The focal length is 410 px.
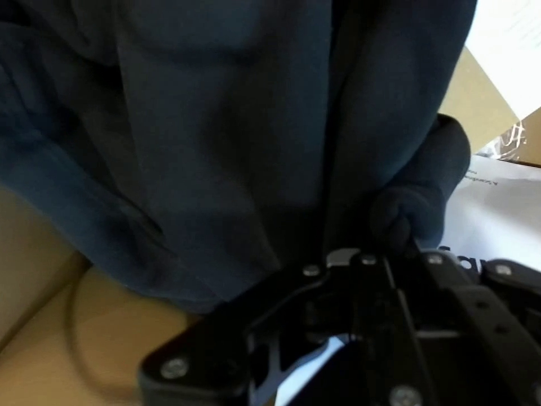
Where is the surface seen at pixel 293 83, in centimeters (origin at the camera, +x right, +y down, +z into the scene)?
(0.8, -4.2, 14.7)

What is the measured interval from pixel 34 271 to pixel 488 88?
362 mm

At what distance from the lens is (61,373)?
0.829ft

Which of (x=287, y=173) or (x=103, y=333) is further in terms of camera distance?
(x=103, y=333)

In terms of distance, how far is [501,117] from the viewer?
1.101 ft

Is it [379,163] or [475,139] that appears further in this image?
[475,139]

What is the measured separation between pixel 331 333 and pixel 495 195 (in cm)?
26.8

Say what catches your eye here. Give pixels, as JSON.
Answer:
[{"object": "cloth", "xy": [236, 129]}]

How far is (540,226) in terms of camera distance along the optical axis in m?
0.296

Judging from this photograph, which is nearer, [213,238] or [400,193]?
[400,193]

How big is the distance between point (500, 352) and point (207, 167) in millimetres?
121

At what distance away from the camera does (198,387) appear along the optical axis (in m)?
0.084

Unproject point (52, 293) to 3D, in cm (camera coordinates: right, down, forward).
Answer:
(-15.1, 6.3, 30.3)

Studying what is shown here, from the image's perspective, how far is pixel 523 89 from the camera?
0.322 meters

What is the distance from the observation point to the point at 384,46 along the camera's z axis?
0.145m

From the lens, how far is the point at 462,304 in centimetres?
9.5

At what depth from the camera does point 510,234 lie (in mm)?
290

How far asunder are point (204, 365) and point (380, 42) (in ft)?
0.394
